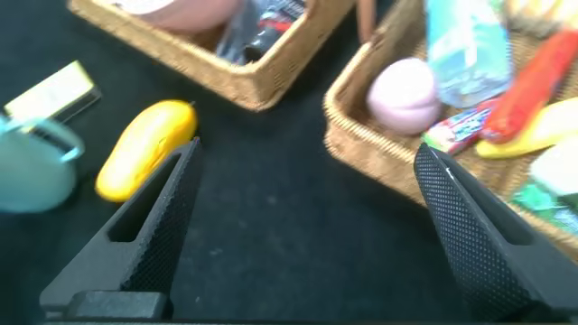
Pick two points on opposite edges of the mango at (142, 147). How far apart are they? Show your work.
Actual size ≈ 12.7 cm
Endpoints: (96, 192), (190, 103)
Apparent size = √((190 - 96)² + (192 - 103)²) = 129 px
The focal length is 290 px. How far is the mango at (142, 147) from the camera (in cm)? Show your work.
Distance from the camera = focal length × actual size / apparent size = 290 × 12.7 / 129 = 28.6 cm
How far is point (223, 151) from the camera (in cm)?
31.7
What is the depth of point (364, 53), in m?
0.26
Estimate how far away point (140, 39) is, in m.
0.36
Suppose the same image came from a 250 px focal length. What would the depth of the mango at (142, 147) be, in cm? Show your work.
Distance from the camera = focal length × actual size / apparent size = 250 × 12.7 / 129 = 24.6 cm
